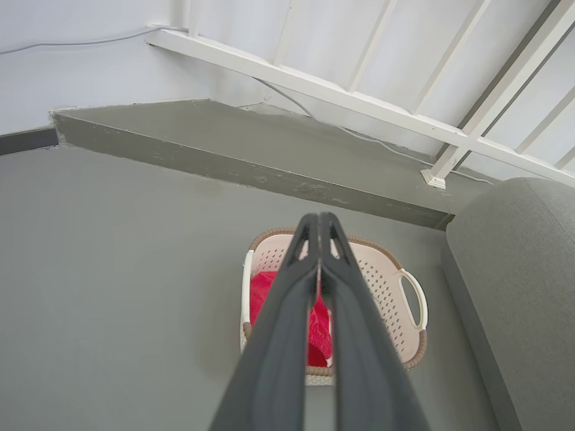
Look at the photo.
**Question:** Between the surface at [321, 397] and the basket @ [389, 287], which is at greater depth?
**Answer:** The basket @ [389, 287] is farther.

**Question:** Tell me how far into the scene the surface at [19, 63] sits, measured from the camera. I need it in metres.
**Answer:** Depth: 0.516 m.

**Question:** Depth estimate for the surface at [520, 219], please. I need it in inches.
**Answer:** I'd estimate 20.1 in.

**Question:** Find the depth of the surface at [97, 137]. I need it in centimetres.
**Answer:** Somewhere near 65.9 cm.

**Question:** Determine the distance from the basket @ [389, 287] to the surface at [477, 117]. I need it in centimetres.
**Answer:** About 59.4 cm, straight-line.

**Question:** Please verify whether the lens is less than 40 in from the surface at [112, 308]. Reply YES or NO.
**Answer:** YES

